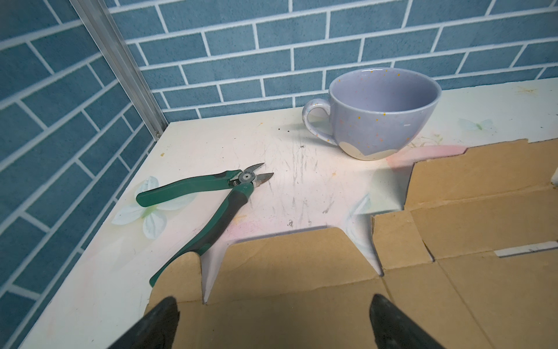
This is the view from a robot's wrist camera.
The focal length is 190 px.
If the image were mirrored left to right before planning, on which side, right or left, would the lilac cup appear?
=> left
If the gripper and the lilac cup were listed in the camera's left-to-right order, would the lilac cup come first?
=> no
